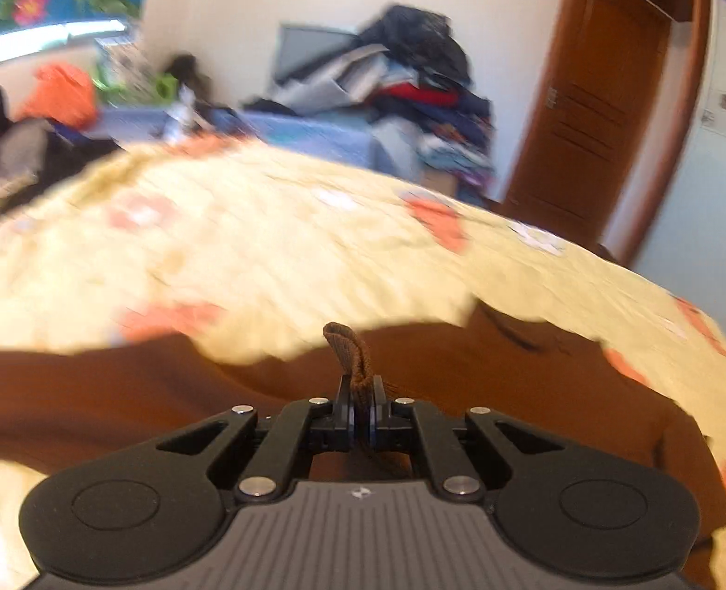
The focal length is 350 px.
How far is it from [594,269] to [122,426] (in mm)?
629

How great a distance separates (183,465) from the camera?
0.061 metres

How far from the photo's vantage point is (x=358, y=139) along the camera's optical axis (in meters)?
0.809

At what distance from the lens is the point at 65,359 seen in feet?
0.567

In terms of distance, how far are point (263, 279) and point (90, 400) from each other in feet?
0.587

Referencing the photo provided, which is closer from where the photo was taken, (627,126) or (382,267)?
(382,267)

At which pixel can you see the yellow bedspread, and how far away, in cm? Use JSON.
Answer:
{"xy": [272, 233], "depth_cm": 36.2}

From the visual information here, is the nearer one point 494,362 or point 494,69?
point 494,362

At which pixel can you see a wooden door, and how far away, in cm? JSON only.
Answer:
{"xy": [597, 107], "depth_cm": 174.6}

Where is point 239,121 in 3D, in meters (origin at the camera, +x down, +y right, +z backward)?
(-0.468, -0.331, -0.819)

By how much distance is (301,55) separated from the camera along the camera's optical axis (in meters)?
1.977

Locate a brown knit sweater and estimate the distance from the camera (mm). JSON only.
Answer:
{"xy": [504, 372], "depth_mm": 265}

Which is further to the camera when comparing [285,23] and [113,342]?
[285,23]

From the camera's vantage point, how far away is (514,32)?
1624mm

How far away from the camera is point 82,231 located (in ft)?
0.962

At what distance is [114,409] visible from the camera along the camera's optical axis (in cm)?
15.8

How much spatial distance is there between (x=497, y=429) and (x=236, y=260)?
0.941 feet

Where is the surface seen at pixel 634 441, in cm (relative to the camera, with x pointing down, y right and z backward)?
(12.7, 24.0, -21.8)

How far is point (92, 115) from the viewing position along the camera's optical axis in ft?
2.679

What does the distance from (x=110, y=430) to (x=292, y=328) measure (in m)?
0.152
